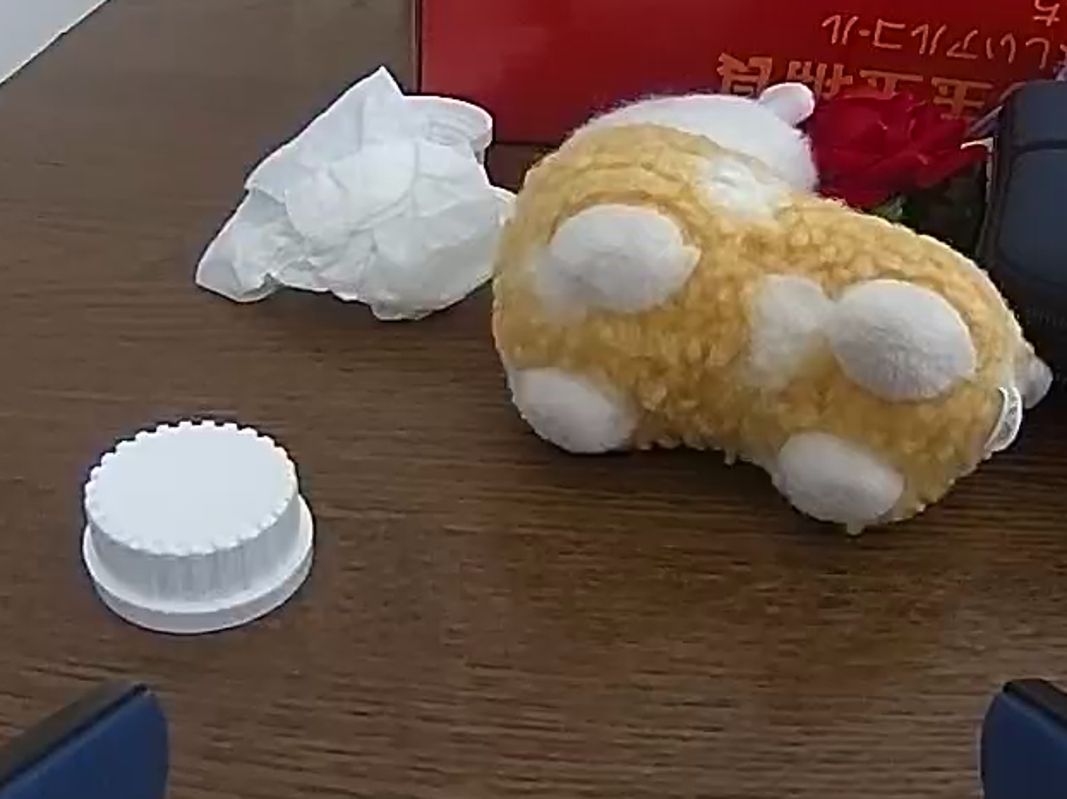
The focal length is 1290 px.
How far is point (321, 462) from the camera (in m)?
0.25
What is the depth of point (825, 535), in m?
0.24
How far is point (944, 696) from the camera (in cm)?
20.8
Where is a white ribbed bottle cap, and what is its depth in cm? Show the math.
Location: (191, 510)
Opposite edges: (86, 527), (311, 527)
Apparent size = 311 - 86 = 225 px
Physical size ≈ 3.9 cm
Depth = focal length * physical size / apparent size = 1290 * 3.9 / 225 = 22.4 cm
